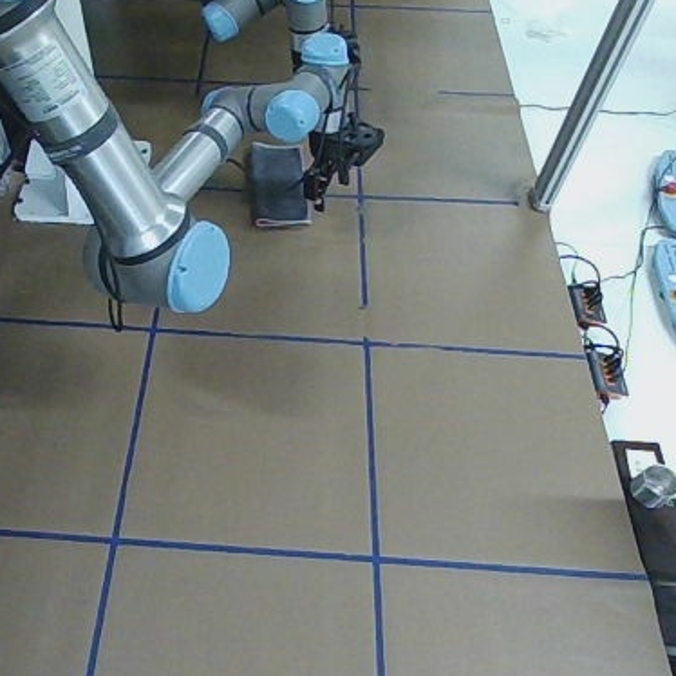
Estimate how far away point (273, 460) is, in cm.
109.9
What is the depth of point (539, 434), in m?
1.125
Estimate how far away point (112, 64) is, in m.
1.752
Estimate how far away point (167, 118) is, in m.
1.613
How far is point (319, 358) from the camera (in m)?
1.214
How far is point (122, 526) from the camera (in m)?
1.031
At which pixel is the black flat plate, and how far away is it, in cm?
(662, 535), 106.4 cm
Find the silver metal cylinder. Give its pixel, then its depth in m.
(655, 485), 1.085 m
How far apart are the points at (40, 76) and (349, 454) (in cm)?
73.4
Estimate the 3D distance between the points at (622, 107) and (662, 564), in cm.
133.7
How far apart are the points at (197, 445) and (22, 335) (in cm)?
40.5
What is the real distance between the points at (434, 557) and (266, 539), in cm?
25.4
